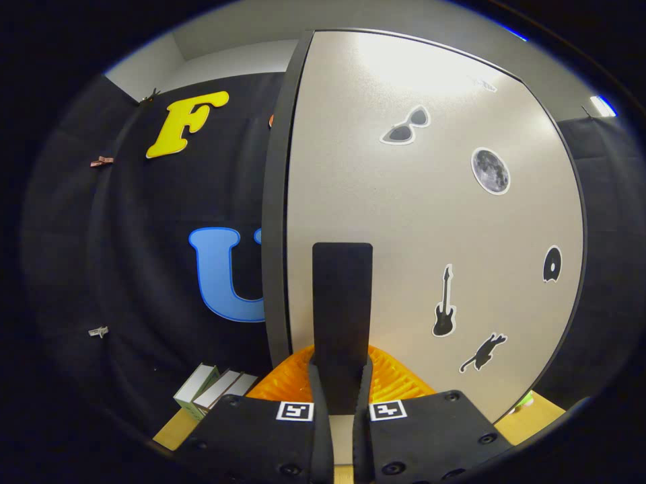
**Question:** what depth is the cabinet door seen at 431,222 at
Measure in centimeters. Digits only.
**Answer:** 13.0

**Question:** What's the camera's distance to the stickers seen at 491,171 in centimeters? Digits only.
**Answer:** 12.5

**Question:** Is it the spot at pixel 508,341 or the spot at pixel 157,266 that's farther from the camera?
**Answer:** spot at pixel 157,266

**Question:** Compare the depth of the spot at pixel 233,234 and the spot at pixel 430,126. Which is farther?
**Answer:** spot at pixel 233,234

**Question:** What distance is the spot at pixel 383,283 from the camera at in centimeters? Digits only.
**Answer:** 13.4

